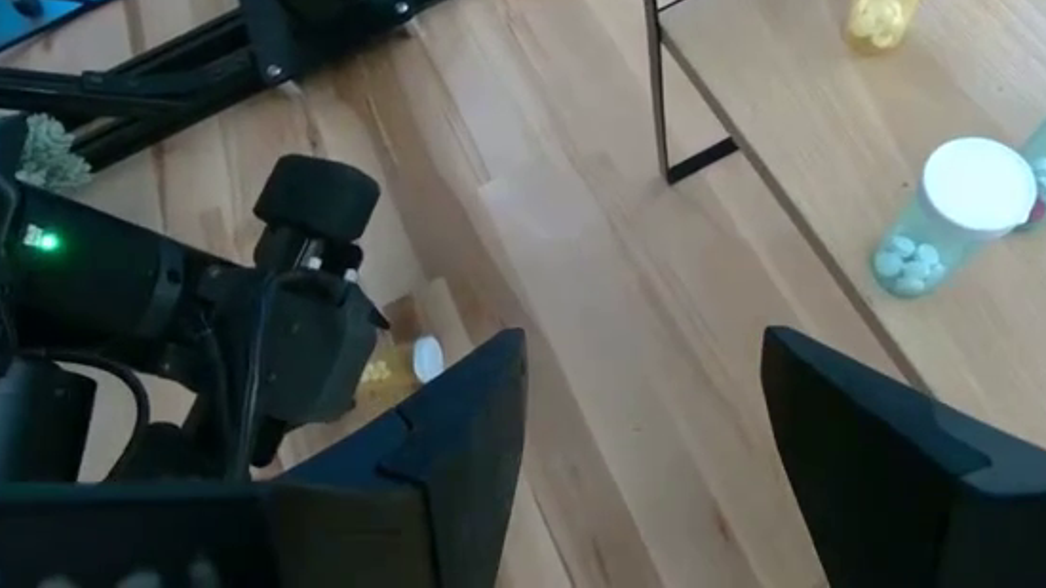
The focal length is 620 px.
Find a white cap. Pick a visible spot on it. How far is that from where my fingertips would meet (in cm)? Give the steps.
Where the fingertips would meet: at (656, 350), depth ≈ 10.9 cm
White cap: at (978, 179), depth ≈ 15.3 cm
Ahead = object depth − fingertip depth = 15.3 − 10.9 = 4.4 cm
Right of the fingertips ≈ 8.5 cm
Down from the fingertips ≈ -3.5 cm
Straight-line distance = √(ahead² + right² + down²) = √(4.4² + 8.5² + (-3.5)²) = 10.2 cm
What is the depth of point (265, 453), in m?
0.261
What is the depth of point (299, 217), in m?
0.295
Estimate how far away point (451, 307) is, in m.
0.386
